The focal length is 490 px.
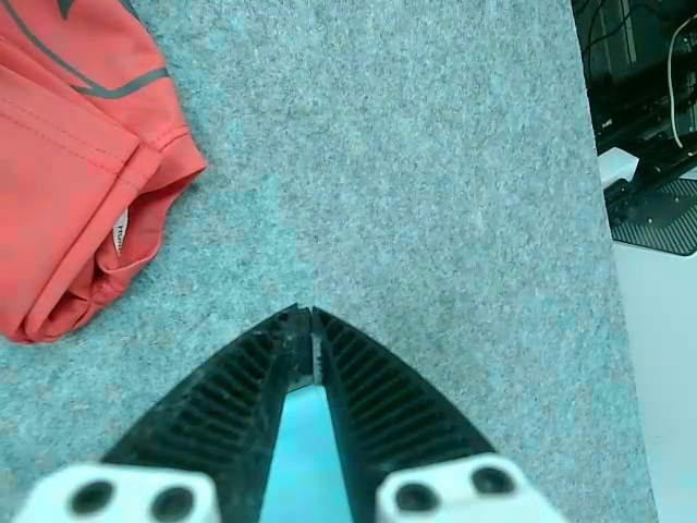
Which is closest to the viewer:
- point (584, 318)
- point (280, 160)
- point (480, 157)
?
point (280, 160)

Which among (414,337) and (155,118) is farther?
(414,337)

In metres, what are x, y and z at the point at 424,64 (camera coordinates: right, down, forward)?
(0.047, -0.109, 0.284)

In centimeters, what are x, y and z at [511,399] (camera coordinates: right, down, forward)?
(12.4, 10.6, 36.5)

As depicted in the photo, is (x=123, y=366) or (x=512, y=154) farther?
(x=512, y=154)

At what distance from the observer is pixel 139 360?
25.4 cm

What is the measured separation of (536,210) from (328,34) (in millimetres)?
182

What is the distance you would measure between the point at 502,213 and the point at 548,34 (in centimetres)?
11.5

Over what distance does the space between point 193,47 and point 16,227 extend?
0.368 ft

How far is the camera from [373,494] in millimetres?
80

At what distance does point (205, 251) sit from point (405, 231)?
0.391 ft

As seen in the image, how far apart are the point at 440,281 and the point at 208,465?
0.25 metres

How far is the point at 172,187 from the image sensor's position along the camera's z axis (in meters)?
0.23

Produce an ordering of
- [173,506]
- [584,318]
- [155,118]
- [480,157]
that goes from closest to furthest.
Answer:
[173,506], [155,118], [480,157], [584,318]

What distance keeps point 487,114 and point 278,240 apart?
0.15 metres

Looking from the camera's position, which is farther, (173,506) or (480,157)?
(480,157)

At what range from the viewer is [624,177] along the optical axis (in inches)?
44.67

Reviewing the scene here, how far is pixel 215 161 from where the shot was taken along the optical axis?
0.817 feet

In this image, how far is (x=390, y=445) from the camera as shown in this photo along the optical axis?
0.291 ft

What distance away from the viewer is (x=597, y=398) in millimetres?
404

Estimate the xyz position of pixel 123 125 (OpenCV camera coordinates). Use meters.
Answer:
(-0.094, -0.056, 0.214)

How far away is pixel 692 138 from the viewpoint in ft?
4.17

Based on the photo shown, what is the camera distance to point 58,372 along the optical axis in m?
0.24
